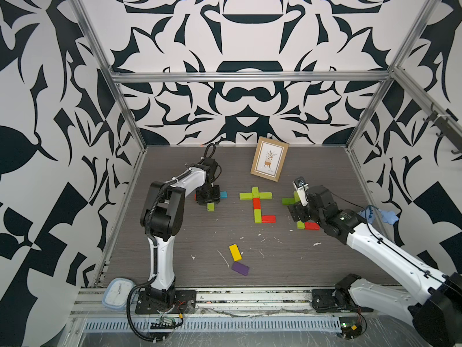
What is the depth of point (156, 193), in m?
0.563
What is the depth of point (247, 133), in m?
1.219
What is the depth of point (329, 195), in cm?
61.0
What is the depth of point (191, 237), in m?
0.905
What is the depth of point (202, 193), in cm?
86.4
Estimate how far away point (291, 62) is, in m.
0.916
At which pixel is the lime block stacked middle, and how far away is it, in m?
(255, 191), 1.027 m
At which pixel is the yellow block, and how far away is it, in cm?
(235, 251), 85.9 cm
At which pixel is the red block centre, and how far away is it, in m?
(256, 202), 1.012 m
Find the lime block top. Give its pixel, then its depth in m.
(245, 196), 1.011 m
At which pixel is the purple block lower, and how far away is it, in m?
(239, 267), 0.836 m
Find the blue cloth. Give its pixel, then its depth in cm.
(368, 213), 86.3 cm
